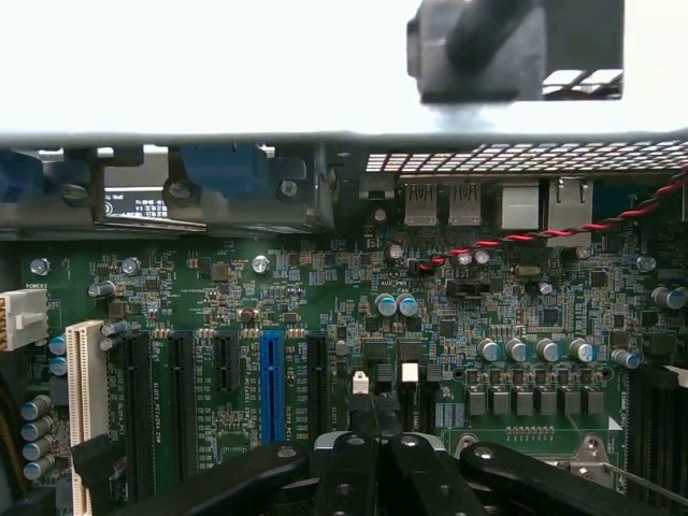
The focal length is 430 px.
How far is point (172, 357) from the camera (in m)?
0.18
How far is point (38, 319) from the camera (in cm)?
18.2
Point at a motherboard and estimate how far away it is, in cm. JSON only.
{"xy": [244, 343], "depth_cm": 19.2}
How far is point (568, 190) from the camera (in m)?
0.16
